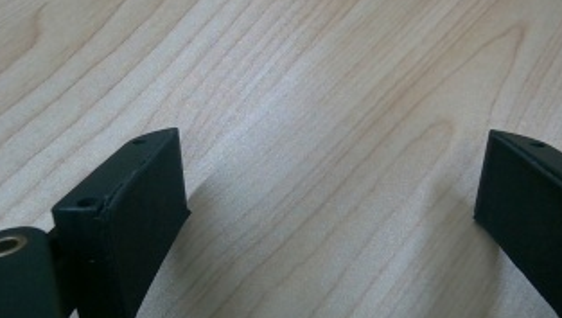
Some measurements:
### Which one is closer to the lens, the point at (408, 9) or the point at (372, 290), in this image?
the point at (372, 290)

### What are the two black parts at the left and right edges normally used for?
Gripping objects

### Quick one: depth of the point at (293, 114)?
around 11.6 centimetres

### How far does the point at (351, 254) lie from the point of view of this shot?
around 9.9 centimetres

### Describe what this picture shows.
Two black gripper jaws are spread apart over an empty, light-coloured wood-grain surface.

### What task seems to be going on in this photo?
No clear task is visible, as the open gripper is over a bare surface with nothing between its jaws.

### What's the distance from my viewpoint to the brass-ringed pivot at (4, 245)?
around 6.1 centimetres

